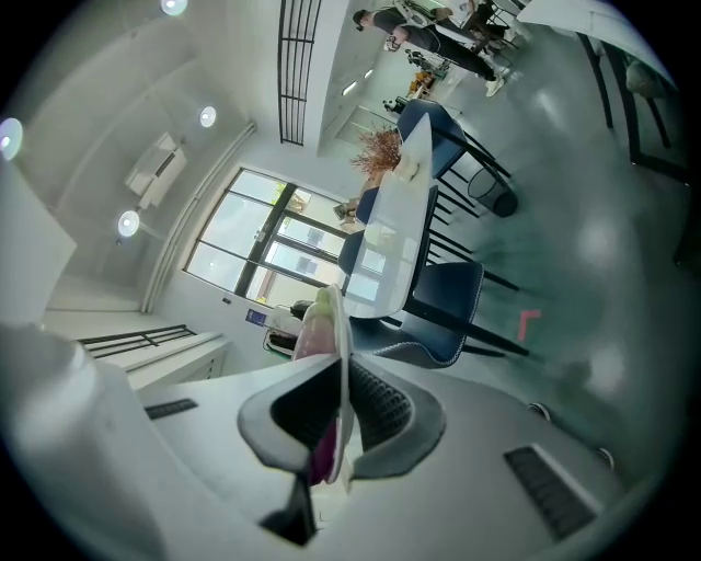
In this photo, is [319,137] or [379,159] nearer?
[379,159]

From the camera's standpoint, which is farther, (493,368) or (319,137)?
(319,137)

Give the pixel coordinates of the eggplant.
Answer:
[309, 334]

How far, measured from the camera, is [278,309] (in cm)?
358.4

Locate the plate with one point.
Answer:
(342,319)

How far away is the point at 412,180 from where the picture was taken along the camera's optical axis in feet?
1.997

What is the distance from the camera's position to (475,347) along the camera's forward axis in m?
0.551

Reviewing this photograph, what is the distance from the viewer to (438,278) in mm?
740

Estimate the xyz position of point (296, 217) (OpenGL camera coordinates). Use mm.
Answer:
(-1537, 1732, -4545)

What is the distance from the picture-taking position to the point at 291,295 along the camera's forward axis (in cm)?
425.5

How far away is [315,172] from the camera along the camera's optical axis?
4.549 meters

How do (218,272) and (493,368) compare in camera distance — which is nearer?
(493,368)

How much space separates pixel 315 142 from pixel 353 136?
6.377 feet

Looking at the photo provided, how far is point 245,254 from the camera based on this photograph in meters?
4.047

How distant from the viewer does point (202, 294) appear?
342.6cm

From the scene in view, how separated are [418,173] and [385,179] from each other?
2.352 feet

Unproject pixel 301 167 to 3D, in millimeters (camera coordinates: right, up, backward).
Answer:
(-1465, 3403, -4475)

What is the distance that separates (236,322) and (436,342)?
4391 mm

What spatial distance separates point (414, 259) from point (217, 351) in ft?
13.574
